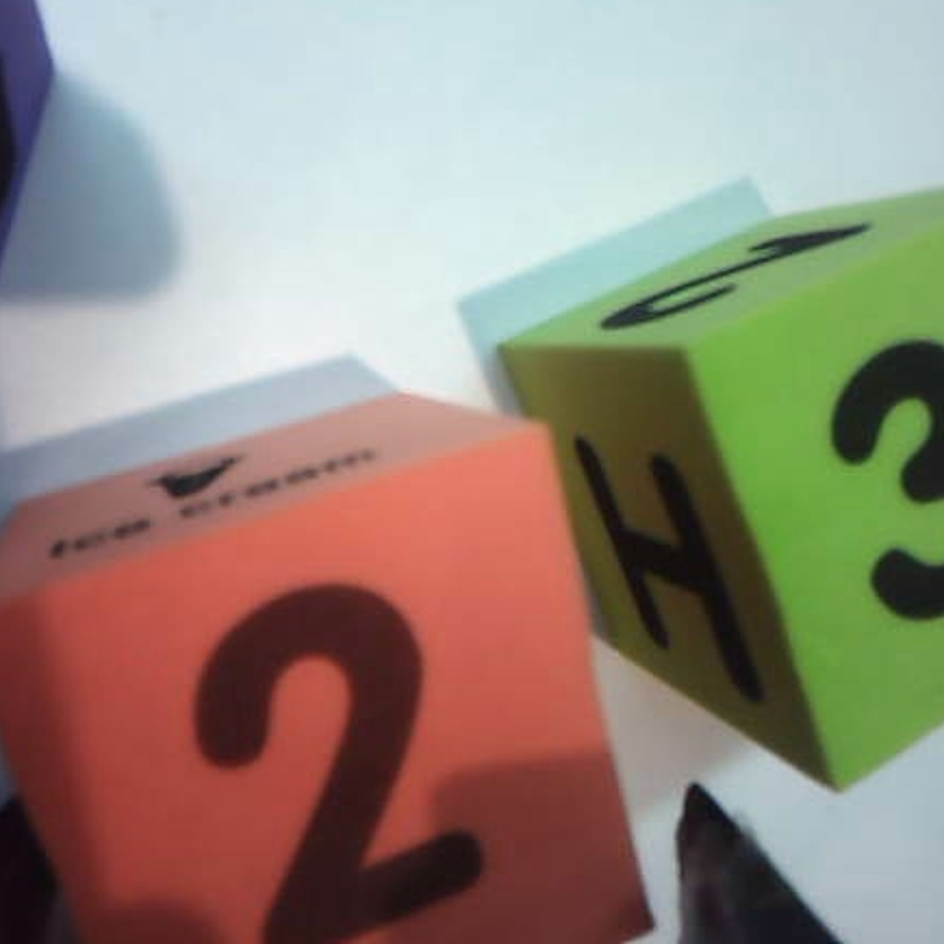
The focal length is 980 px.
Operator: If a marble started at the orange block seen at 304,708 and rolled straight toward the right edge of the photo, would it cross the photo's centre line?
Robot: yes
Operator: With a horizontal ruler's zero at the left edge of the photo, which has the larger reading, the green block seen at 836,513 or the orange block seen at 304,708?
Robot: the green block
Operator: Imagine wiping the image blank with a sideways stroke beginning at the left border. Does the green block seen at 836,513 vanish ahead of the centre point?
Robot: no
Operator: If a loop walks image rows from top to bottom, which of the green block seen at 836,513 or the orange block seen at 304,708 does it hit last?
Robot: the orange block
